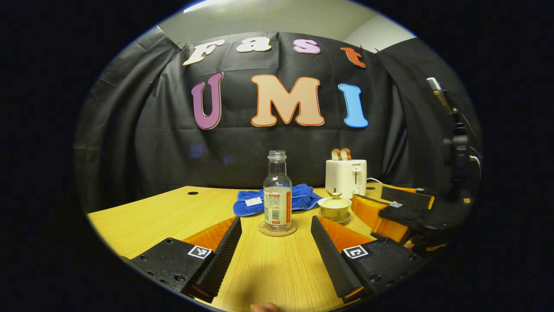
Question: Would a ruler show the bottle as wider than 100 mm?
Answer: no

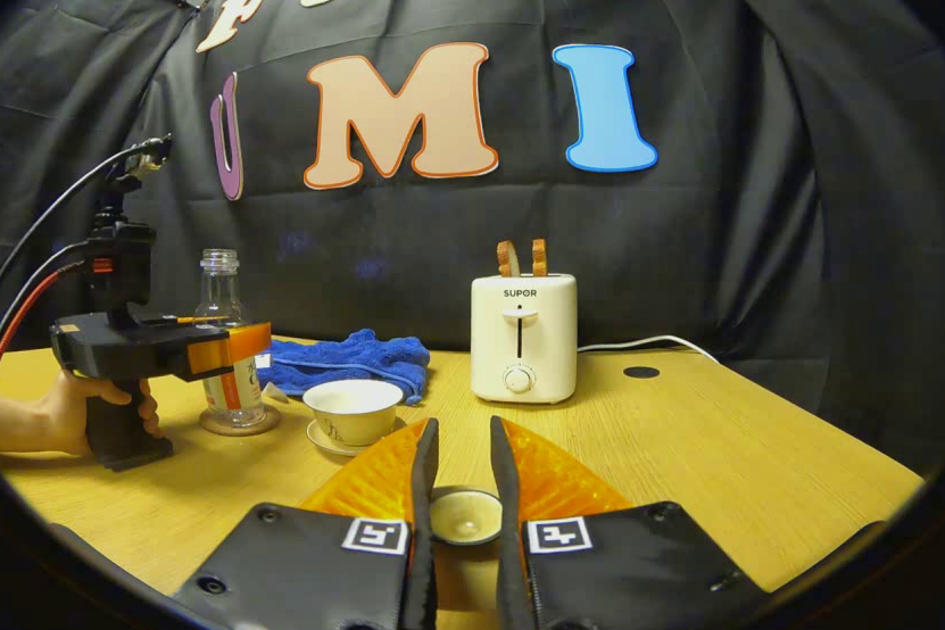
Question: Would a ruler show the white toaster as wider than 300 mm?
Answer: no

